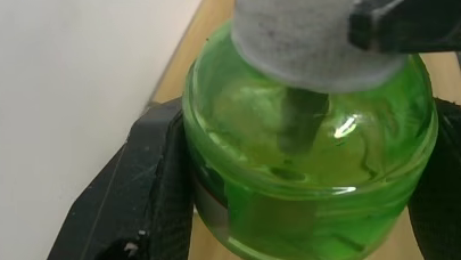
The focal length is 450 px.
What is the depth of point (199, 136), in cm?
6.9
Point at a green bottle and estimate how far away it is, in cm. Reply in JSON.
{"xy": [311, 163], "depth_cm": 6.4}
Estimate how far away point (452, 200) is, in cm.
6.8
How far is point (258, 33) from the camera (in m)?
0.061
